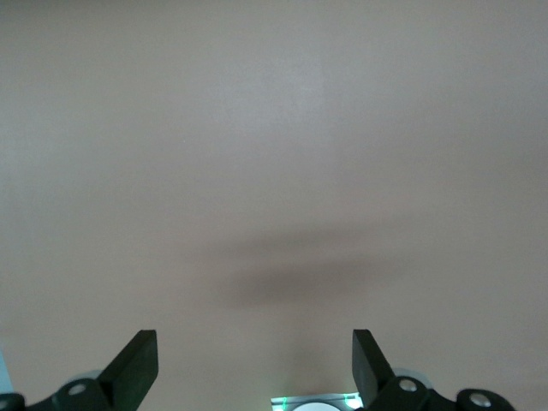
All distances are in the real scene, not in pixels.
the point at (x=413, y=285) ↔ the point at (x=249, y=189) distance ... 36.0 centimetres
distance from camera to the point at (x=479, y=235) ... 60.3 centimetres
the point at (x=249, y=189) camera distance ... 61.4 centimetres
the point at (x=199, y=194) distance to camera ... 62.1 centimetres
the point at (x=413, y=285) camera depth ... 63.0 centimetres
